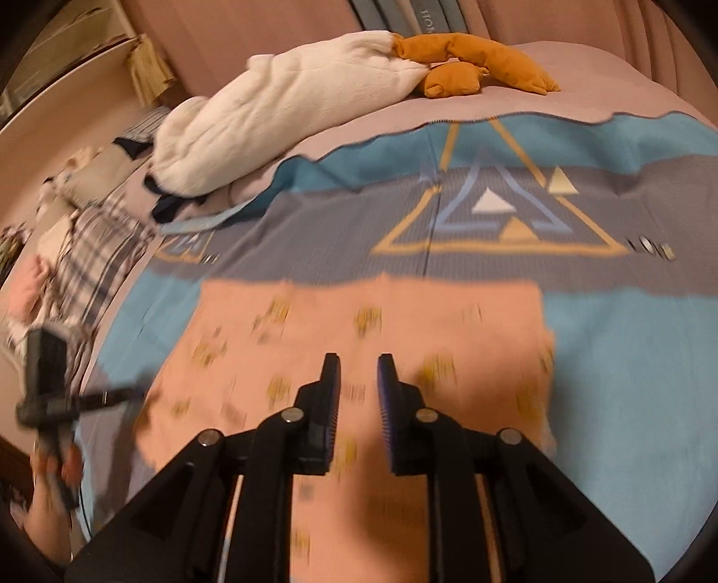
- Is the spot at pixel 236,250 further away from the camera than the spot at pixel 343,526?
= yes
- Is the spot at pixel 392,219 further away from the camera than the spot at pixel 201,159?
= no
- Is the spot at pixel 131,331 further away from the camera than the spot at pixel 239,470?
= yes
- Judge whether the spot at pixel 376,329 lies more than 15 in away from the camera.
= no
- What distance is there between the spot at pixel 131,331 and the spot at pixel 392,219? Measure in inches. Number only.
= 20.0
- What distance is there between the spot at pixel 343,526 and the spot at pixel 376,329? Measure in inches. Number only.
= 5.4
